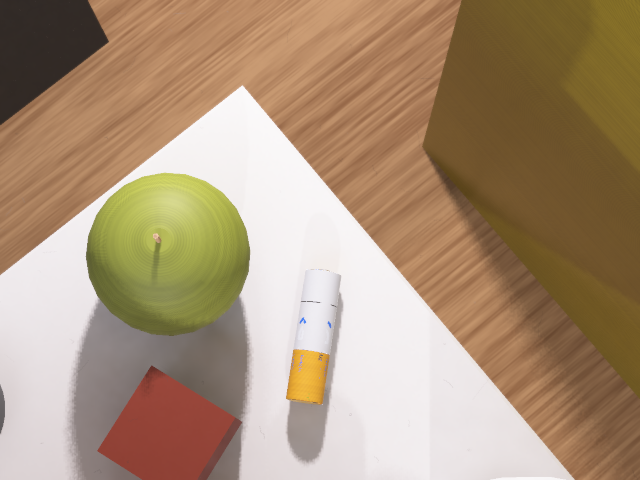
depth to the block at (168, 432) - 58.8 cm
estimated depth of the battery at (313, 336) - 62.3 cm
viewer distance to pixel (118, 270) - 58.2 cm
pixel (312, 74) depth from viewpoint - 129.7 cm
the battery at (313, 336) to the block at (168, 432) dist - 8.6 cm
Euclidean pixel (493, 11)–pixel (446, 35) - 45.5 cm
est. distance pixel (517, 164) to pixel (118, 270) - 53.3 cm
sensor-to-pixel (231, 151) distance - 66.0 cm
